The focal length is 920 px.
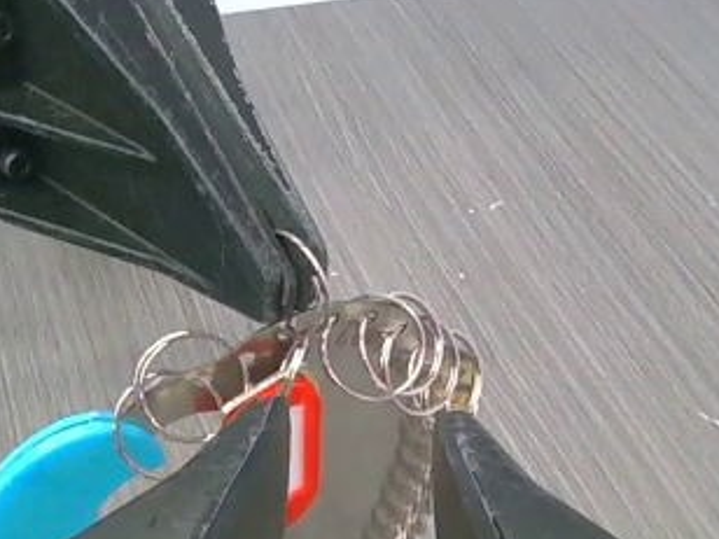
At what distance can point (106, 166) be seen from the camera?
190mm

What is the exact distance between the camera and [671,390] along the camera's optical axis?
1.566 ft

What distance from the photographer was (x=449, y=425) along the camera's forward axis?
132 mm

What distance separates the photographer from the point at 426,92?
63.7 centimetres

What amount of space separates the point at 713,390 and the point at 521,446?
0.382 feet

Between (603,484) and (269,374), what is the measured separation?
297 millimetres

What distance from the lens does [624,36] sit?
71.0cm

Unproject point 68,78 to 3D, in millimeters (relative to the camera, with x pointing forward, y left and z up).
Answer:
(185, 58, 38)

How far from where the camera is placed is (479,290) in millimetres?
514

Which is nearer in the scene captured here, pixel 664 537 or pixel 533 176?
pixel 664 537

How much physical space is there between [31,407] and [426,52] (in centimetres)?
38.3

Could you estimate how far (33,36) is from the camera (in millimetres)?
187

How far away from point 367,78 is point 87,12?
1.590 feet

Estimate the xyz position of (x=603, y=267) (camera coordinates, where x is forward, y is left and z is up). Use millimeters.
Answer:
(535, -143, 1)

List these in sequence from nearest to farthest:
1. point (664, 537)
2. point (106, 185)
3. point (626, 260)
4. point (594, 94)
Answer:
point (106, 185) < point (664, 537) < point (626, 260) < point (594, 94)

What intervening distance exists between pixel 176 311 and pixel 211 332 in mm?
25

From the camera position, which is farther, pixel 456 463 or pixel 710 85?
pixel 710 85

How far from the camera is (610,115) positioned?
640 mm

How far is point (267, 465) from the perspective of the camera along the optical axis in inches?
4.86

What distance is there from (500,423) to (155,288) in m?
0.197

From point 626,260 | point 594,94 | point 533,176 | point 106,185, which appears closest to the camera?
point 106,185

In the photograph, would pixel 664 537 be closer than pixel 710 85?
Yes

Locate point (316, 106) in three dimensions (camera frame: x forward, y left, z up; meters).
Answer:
(0.615, 0.028, 0.108)
